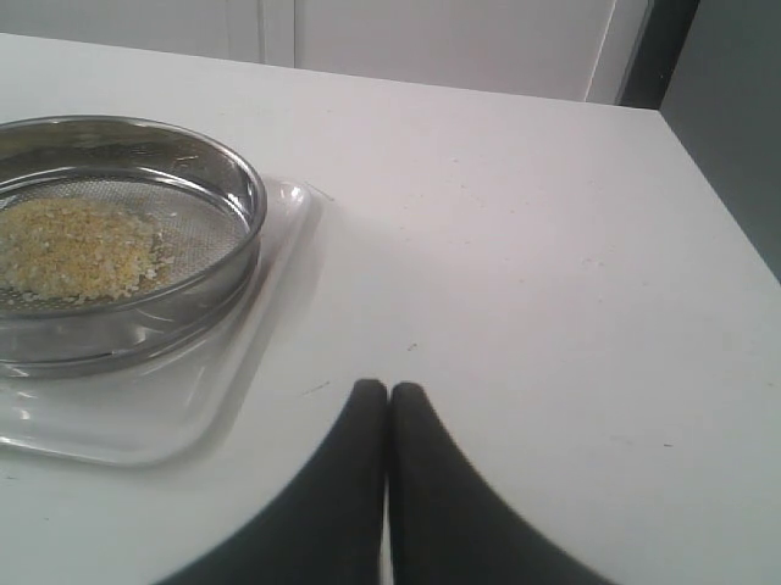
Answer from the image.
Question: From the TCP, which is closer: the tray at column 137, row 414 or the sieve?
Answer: the tray

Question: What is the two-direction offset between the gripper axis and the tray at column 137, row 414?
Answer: left 12.0 cm and down 9.8 cm

